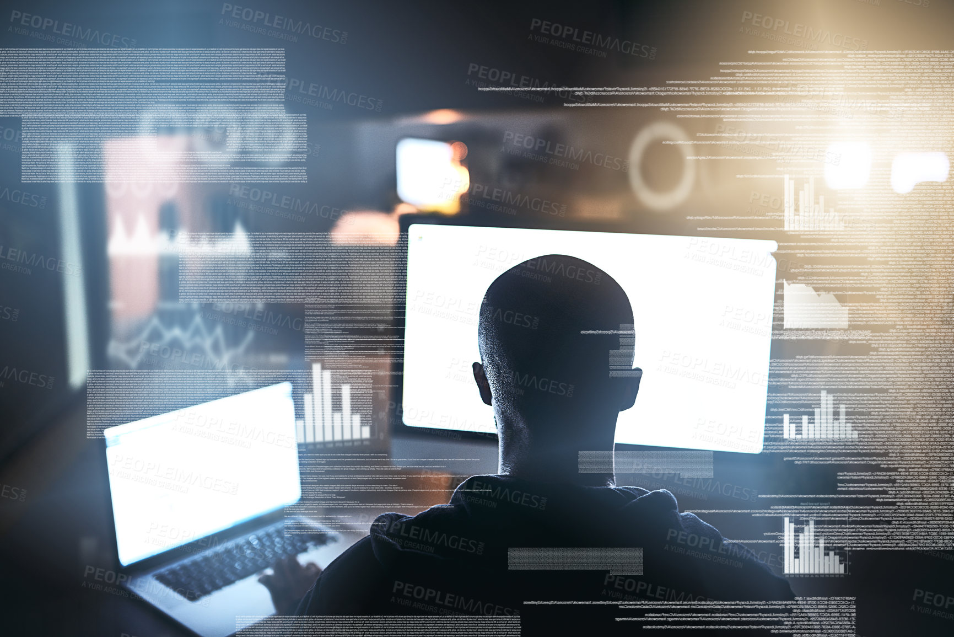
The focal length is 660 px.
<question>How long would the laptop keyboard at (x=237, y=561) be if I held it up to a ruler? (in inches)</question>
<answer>9.7 in</answer>
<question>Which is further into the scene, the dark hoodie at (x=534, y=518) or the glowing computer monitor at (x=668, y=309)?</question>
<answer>The glowing computer monitor</answer>
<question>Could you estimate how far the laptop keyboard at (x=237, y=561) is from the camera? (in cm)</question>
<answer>92.9 cm</answer>
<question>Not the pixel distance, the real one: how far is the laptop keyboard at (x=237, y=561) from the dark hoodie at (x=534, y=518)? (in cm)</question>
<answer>44.7 cm</answer>
